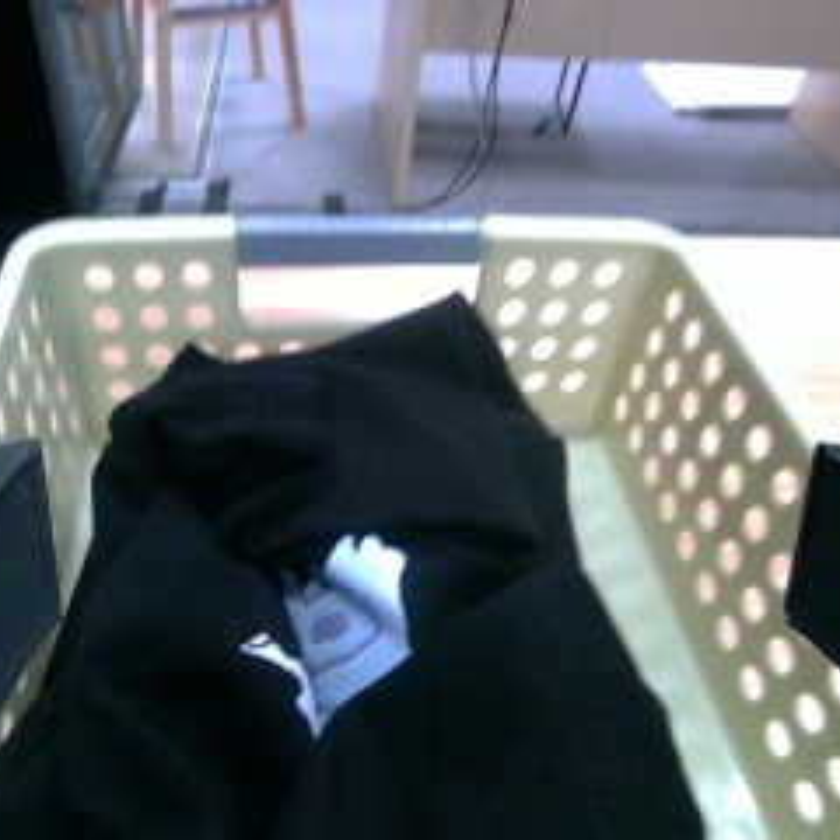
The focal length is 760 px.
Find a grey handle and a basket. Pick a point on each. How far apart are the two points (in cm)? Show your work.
Grey handle: pixel (358, 239), depth ≈ 23.7 cm
Basket: pixel (638, 330), depth ≈ 26.0 cm
Offset across the image ≈ 9.9 cm
Depth offset = 26.0 - 23.7 = 2.3 cm
Total distance = √(offset across the image² + depth offset²) = √(9.9² + 2.3²) = 10.2 cm
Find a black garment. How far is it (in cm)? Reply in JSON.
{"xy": [379, 579], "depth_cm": 18.3}
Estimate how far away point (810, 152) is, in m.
1.939
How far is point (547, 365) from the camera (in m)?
0.276
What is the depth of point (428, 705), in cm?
14.7
